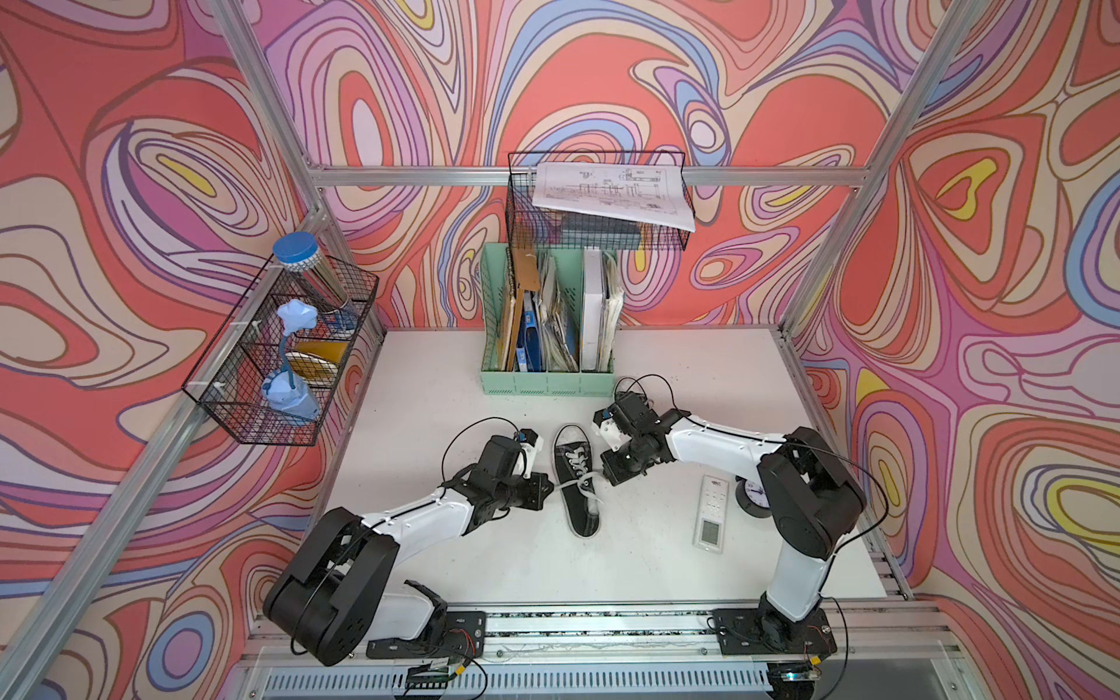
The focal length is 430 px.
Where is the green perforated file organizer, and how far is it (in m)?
(493, 381), 1.040 m
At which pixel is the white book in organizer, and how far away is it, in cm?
(588, 363), 110.1 cm
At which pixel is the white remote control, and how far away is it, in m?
(709, 522), 0.858 m
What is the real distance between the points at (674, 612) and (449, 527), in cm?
46.6
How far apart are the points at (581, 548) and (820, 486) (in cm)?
47.8
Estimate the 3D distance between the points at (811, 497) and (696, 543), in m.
0.40
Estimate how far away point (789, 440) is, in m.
0.53
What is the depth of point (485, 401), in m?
1.07
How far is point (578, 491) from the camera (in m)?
0.87
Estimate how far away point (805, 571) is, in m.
0.56
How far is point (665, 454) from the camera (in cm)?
69.0
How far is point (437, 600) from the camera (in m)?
0.66
